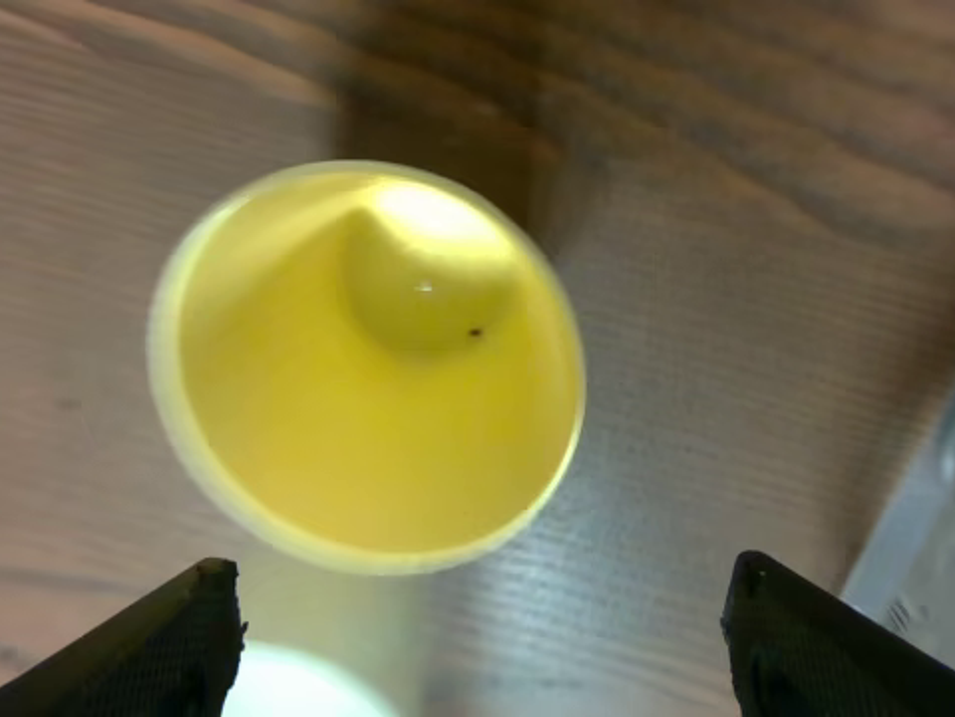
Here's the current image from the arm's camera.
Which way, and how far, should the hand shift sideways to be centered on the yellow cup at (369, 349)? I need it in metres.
Approximately 0.029 metres left.
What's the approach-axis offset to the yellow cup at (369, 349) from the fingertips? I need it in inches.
About 4.2 inches along the axis.
